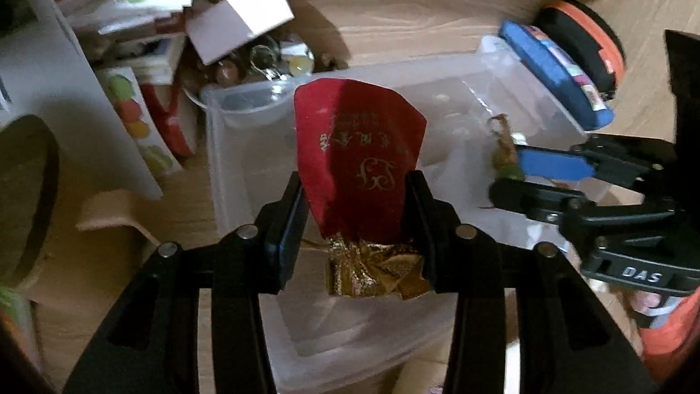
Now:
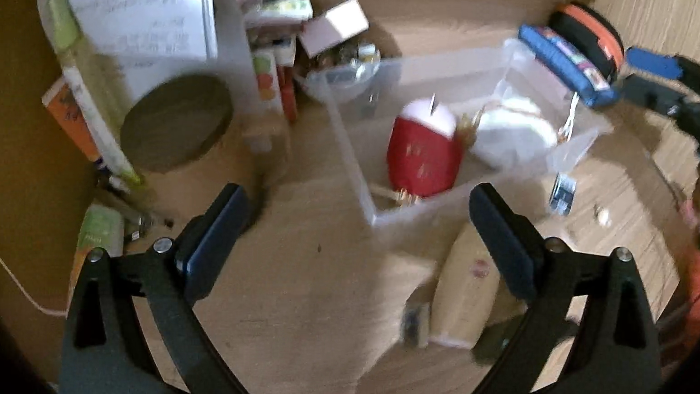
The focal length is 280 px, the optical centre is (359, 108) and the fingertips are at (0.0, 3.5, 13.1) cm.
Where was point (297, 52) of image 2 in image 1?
[183, 60]
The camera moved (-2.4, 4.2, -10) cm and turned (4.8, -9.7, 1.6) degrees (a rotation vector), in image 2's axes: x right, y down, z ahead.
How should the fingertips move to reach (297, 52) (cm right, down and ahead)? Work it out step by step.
Same point in image 1: (183, 60)
Lens distortion: too large to triangulate
Depth ≈ 29.3 cm
Right of the camera ≈ -6.7 cm
Down from the camera ≈ -6.1 cm
Offset = (right, down, depth) - fingertips = (-6.7, -6.1, 29.3) - (0.0, 3.5, 13.1) = (-6.7, -9.6, 16.2) cm
Between the fingers? no
